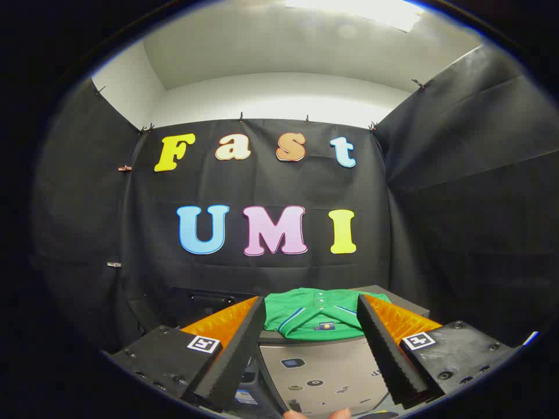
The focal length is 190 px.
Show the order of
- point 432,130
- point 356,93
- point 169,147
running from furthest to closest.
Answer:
point 356,93 > point 169,147 > point 432,130

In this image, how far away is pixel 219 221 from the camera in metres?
1.071

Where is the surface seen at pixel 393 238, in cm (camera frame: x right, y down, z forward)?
(68.6, 19.8, 99.3)

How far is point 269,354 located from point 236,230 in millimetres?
843

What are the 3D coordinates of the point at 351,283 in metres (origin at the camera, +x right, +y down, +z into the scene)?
(0.417, 0.504, 0.993)

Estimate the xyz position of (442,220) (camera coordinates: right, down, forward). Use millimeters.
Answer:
(746, 49, 643)

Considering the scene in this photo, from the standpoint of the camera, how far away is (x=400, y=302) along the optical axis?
0.389m

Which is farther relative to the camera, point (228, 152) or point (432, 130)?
point (228, 152)

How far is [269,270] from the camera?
101.2 cm

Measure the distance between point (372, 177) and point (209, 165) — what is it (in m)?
1.086

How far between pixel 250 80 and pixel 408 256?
7.148ft

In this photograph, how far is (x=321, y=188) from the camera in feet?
3.826

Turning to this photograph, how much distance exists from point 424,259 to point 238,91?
2060 mm

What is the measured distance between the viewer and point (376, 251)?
3.370 ft

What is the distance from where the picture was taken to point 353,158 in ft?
4.030

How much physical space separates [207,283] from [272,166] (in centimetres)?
89.7

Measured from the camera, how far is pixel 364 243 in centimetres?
105.3

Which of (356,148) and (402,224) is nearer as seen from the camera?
(402,224)

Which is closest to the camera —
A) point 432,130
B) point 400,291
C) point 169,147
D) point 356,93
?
point 432,130

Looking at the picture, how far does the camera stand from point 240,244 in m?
1.044

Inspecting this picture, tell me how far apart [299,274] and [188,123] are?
151.2 centimetres

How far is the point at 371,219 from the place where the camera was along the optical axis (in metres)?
1.089

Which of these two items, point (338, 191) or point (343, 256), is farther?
point (338, 191)
